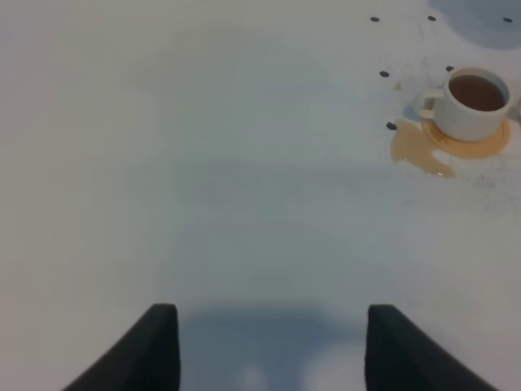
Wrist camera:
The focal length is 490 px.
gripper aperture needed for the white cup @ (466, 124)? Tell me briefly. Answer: That'd be about 5.0 centimeters.
